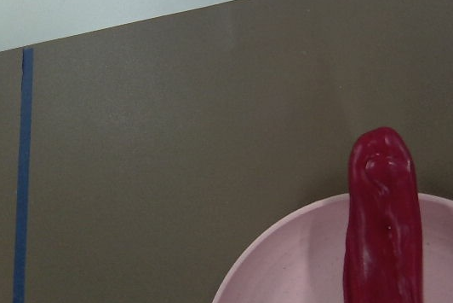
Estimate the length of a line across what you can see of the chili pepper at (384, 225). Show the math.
Real size: about 3.2 cm
Edge pixels: (347, 228), (420, 224)
Size in pixels = sqrt((420 - 347)^2 + (228 - 224)^2) = 73 px
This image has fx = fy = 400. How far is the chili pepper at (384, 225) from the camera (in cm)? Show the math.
Depth = focal length * real size / size in pixels = 400 * 3.2 / 73 = 17.5 cm
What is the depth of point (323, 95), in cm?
24.7
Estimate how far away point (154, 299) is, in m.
0.256
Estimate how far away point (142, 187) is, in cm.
27.1
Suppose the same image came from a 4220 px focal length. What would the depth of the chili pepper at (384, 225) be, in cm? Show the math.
Depth = focal length * real size / size in pixels = 4220 * 3.2 / 73 = 185.0 cm
